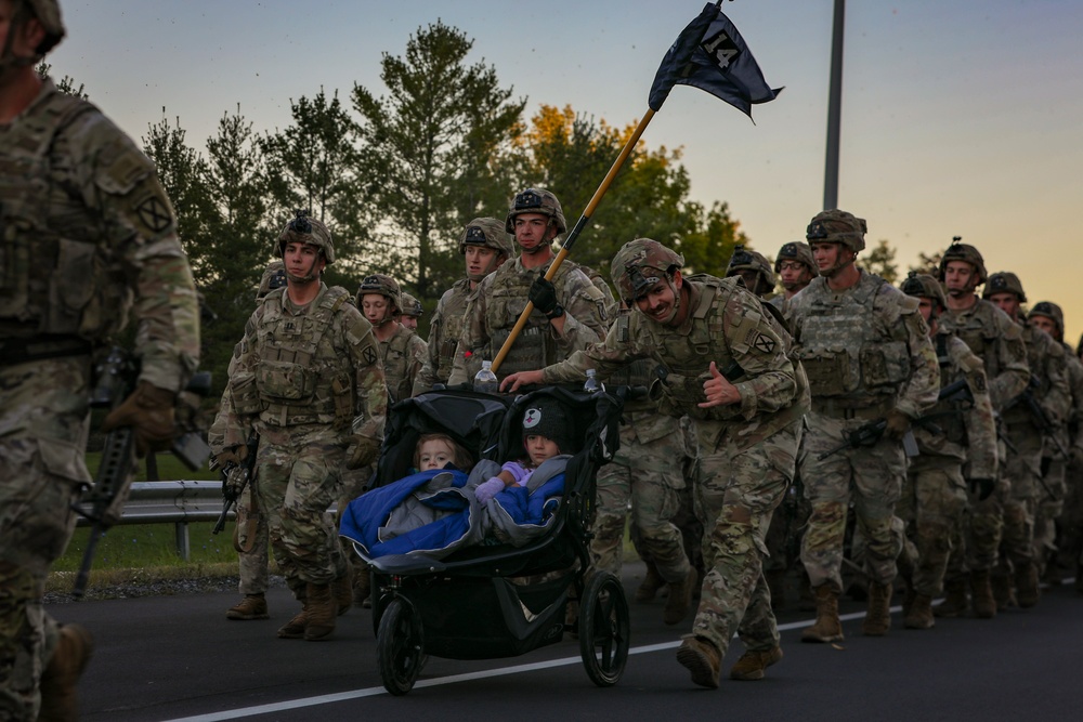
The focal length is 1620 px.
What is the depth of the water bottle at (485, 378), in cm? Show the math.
Edge pixels: (485, 360), (485, 392)
Real span ≈ 18.4 cm
Span in pixels = 392 - 360 = 32 px
Depth = focal length × real span / span in pixels = 1620 × 18.4 / 32 = 931.5 cm
